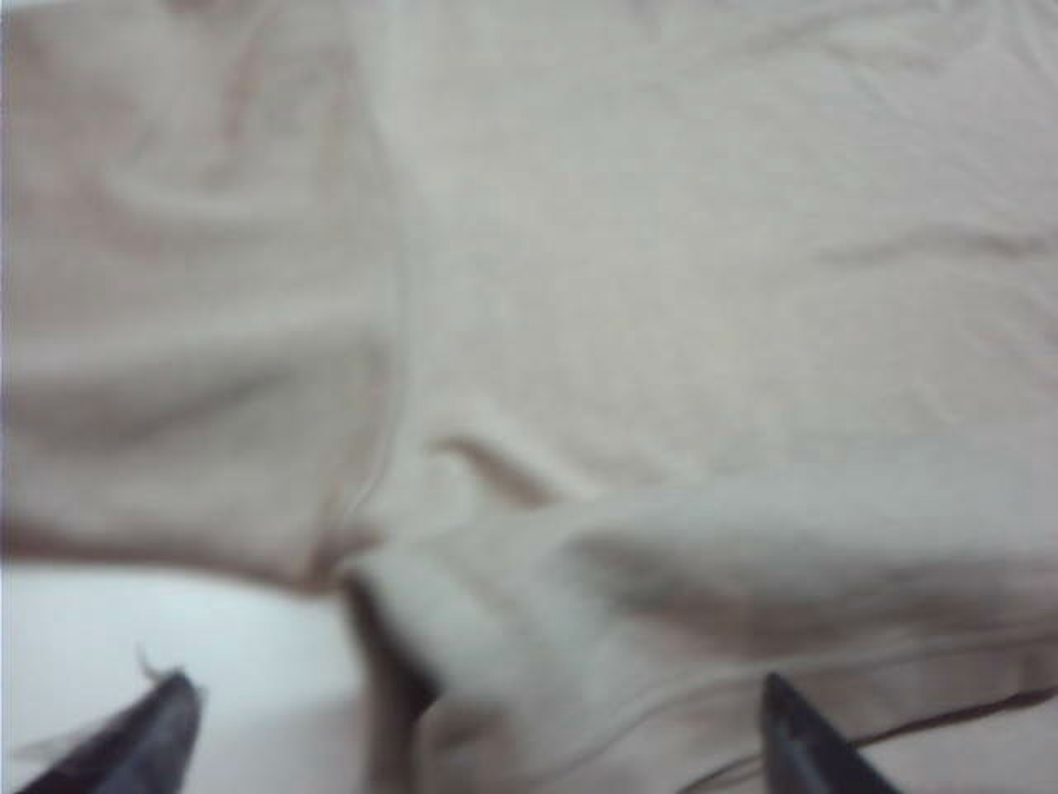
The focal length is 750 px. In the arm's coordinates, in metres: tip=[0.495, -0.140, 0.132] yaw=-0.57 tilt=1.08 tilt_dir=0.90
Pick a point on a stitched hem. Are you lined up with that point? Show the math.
Stitched hem: pixel (728, 697)
Spot straight below the gripper: (425, 771)
Error right in the picture ≈ 0.067 m
Error up in the picture ≈ 0.017 m
Picture right, in the arm's axes = (cos(yaw), sin(yaw)) = (cos(-0.57), sin(-0.57)) = (0.842, -0.540)
Picture up, in the arm's axes = (-sin(yaw), cos(yaw)) = (0.540, 0.842)
Move = error right * picture right + error up * picture up = 0.067 * (0.842, -0.540) + 0.017 * (0.540, 0.842) = (0.066, -0.022) m
New position = tip + move = (0.495, -0.140) + (0.066, -0.022) = (0.561, -0.162) m
Length of the move = sqrt(0.066^2 + (-0.022)^2) = 0.070 m
Lined up (within 0.02 m)? 0.070 >= 0.02, so no
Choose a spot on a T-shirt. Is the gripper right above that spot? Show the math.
T-shirt: pixel (662, 330)
Spot straight below the gripper: (425, 771)
Error right in the picture ≈ 0.060 m
Error up in the picture ≈ 0.125 m
Picture right, in the arm's axes = (cos(yaw), sin(yaw)) = (cos(-0.57), sin(-0.57)) = (0.842, -0.540)
Picture up, in the arm's axes = (-sin(yaw), cos(yaw)) = (0.540, 0.842)
Move = error right * picture right + error up * picture up = 0.060 * (0.842, -0.540) + 0.125 * (0.540, 0.842) = (0.118, 0.073) m
New position = tip + move = (0.495, -0.140) + (0.118, 0.073) = (0.613, -0.067) m
Length of the move = sqrt(0.118^2 + 0.073^2) = 0.139 m
Lined up (within 0.02 m)? 0.139 >= 0.02, so no
